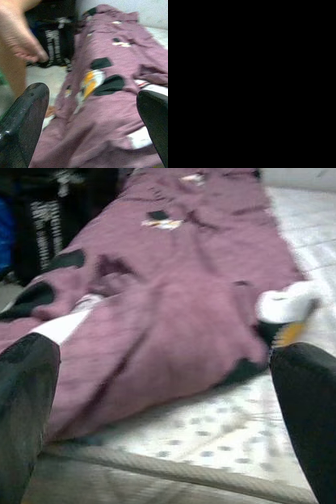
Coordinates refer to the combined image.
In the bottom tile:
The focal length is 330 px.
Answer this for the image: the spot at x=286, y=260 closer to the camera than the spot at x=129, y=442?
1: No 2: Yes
1: No
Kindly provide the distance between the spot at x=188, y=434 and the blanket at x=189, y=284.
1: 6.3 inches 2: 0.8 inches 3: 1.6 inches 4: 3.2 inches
1: 6.3 inches
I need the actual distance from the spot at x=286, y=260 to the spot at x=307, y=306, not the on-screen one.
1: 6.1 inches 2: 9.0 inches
2: 9.0 inches
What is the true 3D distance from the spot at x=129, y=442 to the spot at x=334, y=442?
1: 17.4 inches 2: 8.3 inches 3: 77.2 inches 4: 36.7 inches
2: 8.3 inches
